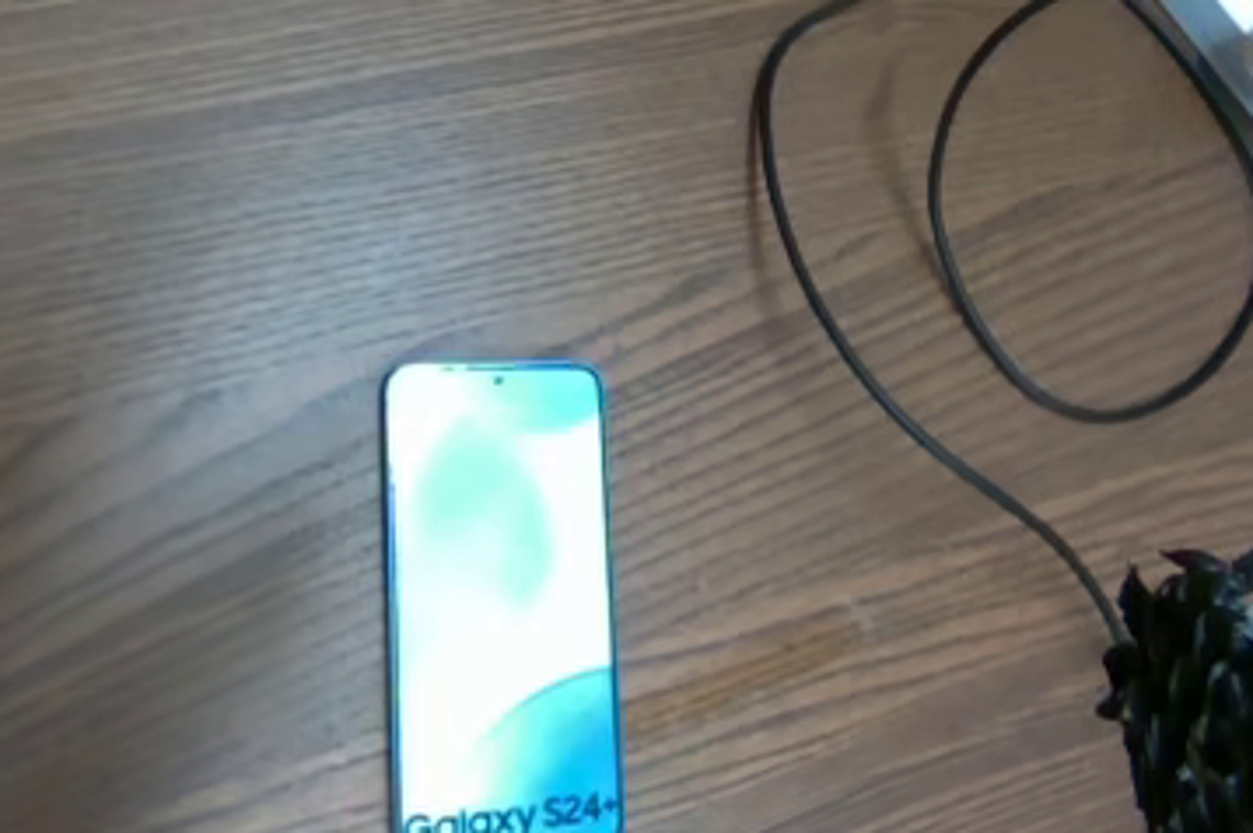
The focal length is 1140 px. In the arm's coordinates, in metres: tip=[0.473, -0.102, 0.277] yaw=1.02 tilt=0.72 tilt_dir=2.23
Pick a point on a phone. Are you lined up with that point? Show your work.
Phone: at (495, 425)
Going straight down, the gripper lands at: (244, 533)
Gap right in the picture ≈ 0.079 m
Gap up in the picture ≈ 0.036 m
Picture right, in the arm's axes = (cos(yaw), sin(yaw)) = (cos(1.02), sin(1.02)) = (0.523, 0.852)
Picture up, in the arm's axes = (-sin(yaw), cos(yaw)) = (-0.852, 0.523)
Move = gap right · picture right + gap up · picture up = 0.079 · (0.523, 0.852) + 0.036 · (-0.852, 0.523) = (0.011, 0.086) m
Target = tip + move = (0.473, -0.102) + (0.011, 0.086) = (0.484, -0.016) m
Distance to move = √(0.011² + 0.086²) = 0.087 m
Lined up (within 0.02 m)? 0.087 ≥ 0.02, so no
